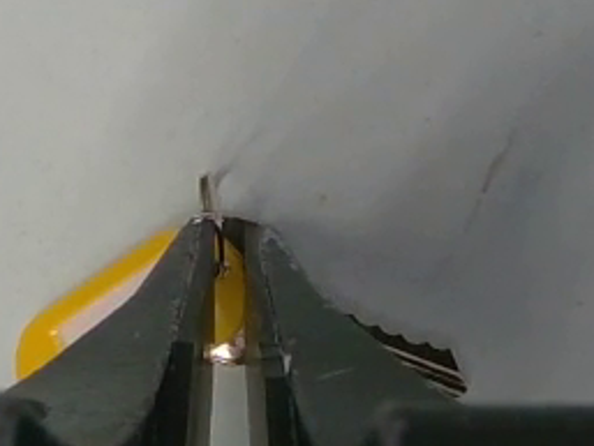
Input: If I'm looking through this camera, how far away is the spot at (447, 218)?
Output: 15.1 cm
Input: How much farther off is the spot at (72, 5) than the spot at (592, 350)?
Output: 2.2 cm
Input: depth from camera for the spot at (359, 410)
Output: 7.9 cm
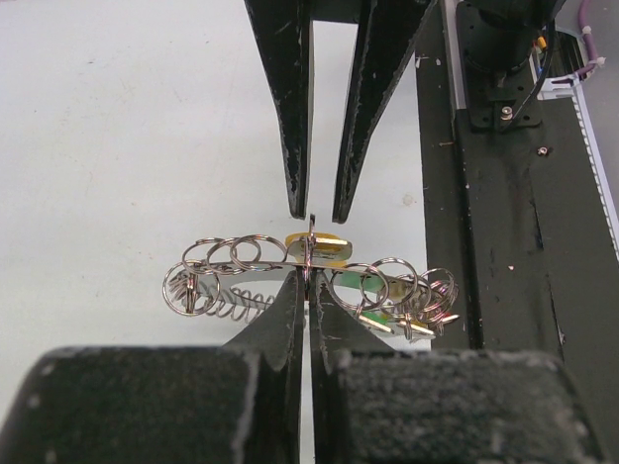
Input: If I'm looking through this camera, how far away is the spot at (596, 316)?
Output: 31.9 cm
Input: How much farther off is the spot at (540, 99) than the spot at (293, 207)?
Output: 27.2 cm
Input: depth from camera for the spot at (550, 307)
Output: 32.8 cm
